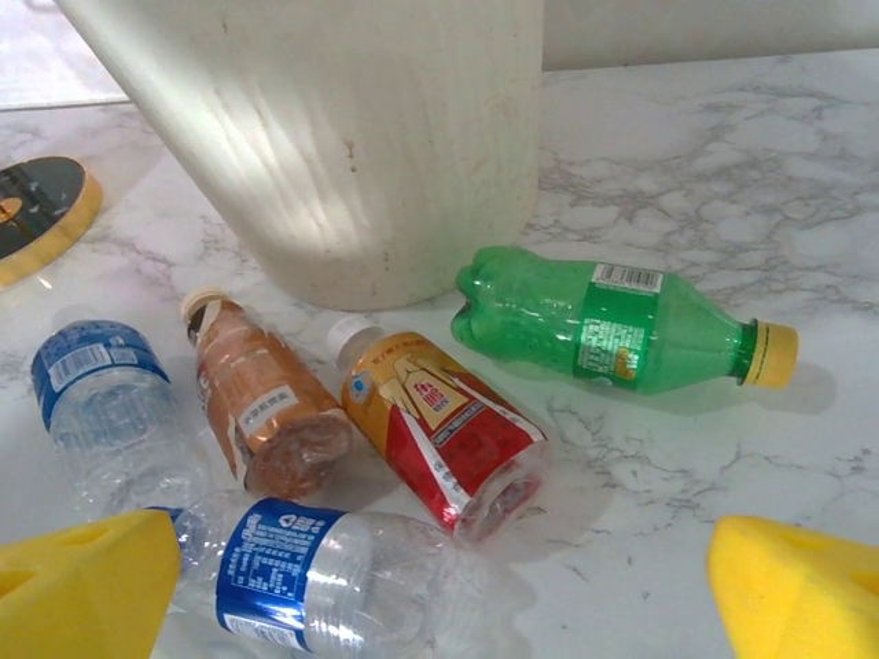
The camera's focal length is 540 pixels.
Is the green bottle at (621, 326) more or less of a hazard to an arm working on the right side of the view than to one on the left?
more

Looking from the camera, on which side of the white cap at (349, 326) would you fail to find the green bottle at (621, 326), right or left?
left

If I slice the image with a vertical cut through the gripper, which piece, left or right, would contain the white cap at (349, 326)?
left

